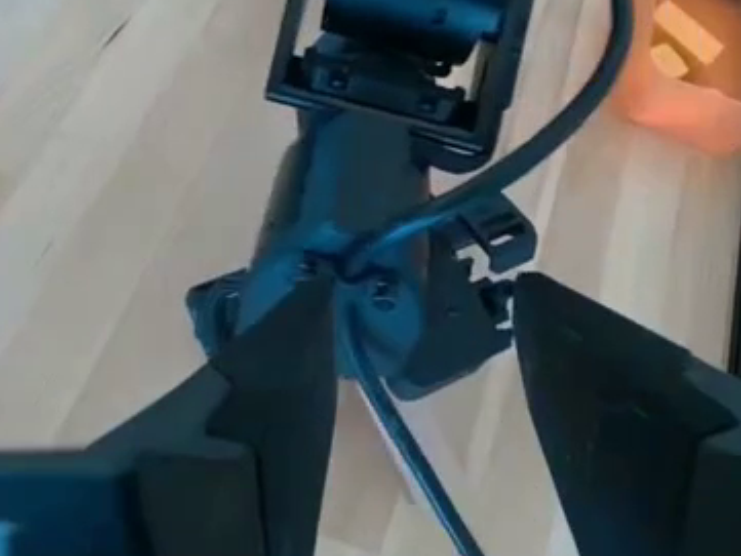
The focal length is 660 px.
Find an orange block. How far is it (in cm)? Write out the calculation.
Pixel: (690, 37)
Opposite edges: (656, 8), (715, 59)
Span in the image = √((715 − 656)² + (59 − 8)²) = 78 px
Actual span ≈ 6.3 cm
Distance = focal length × actual span ÷ span in the image = 660 × 6.3 ÷ 78 = 53.3 cm
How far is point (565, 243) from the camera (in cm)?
47.4
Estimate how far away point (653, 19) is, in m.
0.528
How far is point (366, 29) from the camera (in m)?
0.241
